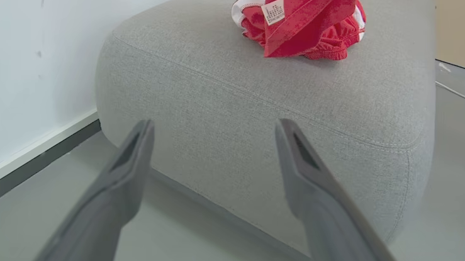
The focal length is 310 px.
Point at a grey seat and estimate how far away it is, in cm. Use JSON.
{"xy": [188, 75], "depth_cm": 44.6}
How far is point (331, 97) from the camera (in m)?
0.397
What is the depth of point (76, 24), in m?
0.590
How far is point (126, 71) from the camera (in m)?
0.487
